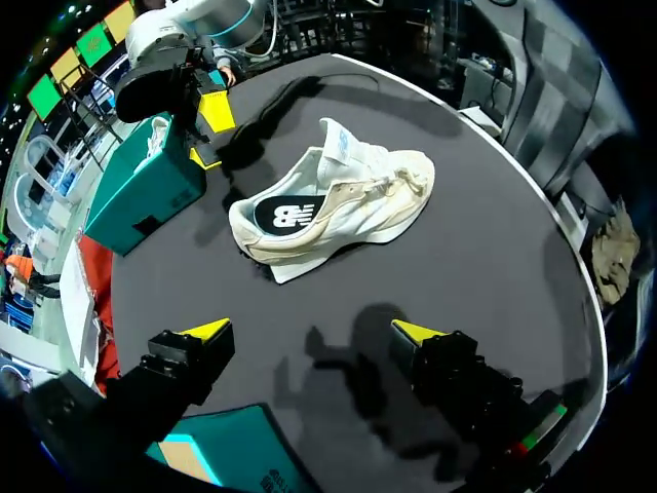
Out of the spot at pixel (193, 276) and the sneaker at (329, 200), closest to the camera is the sneaker at (329, 200).
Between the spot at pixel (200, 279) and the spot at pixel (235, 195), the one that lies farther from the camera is the spot at pixel (235, 195).
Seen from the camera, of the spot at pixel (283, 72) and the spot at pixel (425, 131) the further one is the spot at pixel (283, 72).
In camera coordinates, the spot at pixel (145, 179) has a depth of 28.5 centimetres.
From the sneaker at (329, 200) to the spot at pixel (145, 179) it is 34.7 centimetres.
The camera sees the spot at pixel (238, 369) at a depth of 24.8 centimetres.
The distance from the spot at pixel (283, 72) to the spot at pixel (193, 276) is 80.8 centimetres.
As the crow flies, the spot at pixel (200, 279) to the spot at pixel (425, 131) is 51.3 centimetres.
